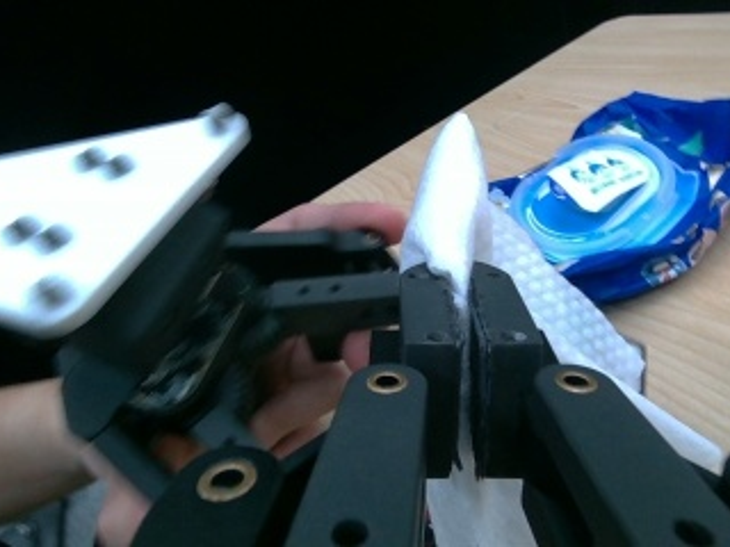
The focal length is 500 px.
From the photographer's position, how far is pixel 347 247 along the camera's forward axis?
0.166m

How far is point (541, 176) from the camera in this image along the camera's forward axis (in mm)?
290

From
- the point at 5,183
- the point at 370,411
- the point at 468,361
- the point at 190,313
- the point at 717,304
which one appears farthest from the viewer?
the point at 717,304

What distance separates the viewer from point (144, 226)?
10.6 centimetres

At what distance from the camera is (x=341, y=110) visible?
77.3 cm

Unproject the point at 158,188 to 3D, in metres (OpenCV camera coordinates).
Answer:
(-0.044, -0.018, 0.110)

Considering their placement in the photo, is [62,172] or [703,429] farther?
[703,429]

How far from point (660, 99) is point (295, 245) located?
0.976 feet

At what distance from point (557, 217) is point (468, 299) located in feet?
0.672

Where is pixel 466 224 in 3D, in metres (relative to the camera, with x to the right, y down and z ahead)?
(0.025, -0.012, 0.118)

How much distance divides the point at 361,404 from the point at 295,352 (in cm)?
12.2

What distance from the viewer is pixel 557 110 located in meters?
0.428

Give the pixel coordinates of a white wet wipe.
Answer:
(445, 192)

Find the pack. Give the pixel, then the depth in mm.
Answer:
(637, 206), 263 mm

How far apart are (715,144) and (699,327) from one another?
0.136 meters

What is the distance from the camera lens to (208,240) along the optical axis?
0.125 m

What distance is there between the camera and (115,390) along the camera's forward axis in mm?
135

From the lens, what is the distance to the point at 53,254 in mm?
105

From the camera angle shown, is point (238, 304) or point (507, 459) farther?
point (238, 304)
